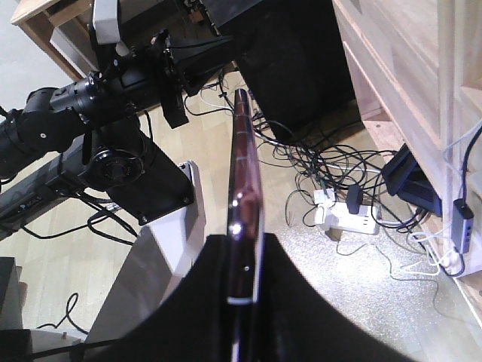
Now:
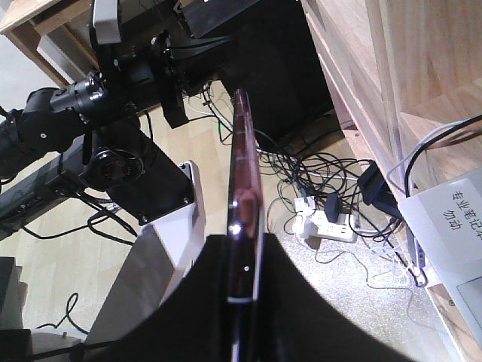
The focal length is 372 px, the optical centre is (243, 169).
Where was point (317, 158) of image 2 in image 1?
[335, 150]
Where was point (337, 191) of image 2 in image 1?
[358, 183]
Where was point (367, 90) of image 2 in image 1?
[414, 69]
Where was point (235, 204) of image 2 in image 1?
moved
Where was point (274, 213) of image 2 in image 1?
[292, 205]
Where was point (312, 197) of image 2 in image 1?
[332, 189]
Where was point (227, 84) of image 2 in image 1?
[245, 75]
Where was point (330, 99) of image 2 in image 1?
[352, 89]
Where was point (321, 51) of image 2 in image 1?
[349, 38]
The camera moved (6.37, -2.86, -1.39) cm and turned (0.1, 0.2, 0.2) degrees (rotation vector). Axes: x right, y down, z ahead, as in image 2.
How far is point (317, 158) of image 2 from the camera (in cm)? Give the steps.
In image 1: (335, 150)
Lens distortion: small
Corrected for the turn = (335, 150) rotated by (-0.1, -0.2, -0.2) degrees = (334, 150)
Disparity in x = 334 - 317 = 17 px
Pixels from centre = 334 - 243 = 91 px
Depth = (focal length × move right - pixels from centre × move ahead) / disparity = (372 × 6.37 - 91 × (-1.39)) / 17 = (2369.64 - (-126.49)) / 17 = 2496.13 / 17 = 146.8 cm
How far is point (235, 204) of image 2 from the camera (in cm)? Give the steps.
In image 1: it moved, so can't triangulate
Depth ≈ 10.2 cm
